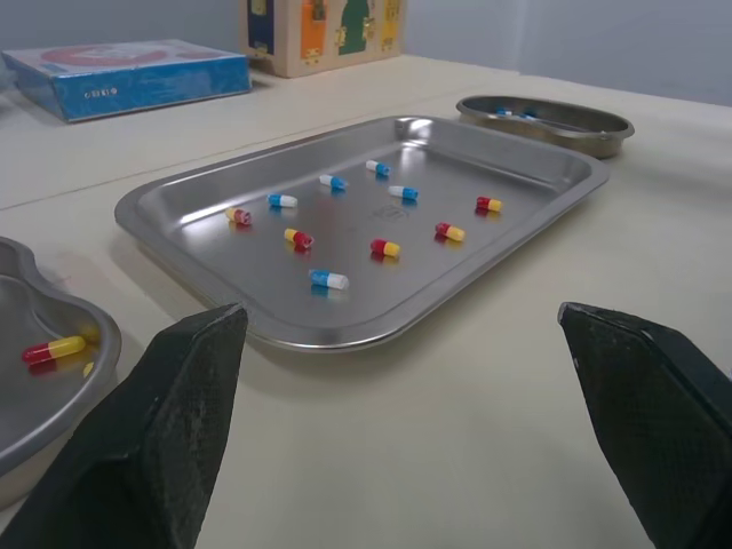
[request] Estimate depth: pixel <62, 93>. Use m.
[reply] 0.467
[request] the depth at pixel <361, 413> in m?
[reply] 0.173
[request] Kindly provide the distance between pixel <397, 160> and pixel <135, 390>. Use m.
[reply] 0.372
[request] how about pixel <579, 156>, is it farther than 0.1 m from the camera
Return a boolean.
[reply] True
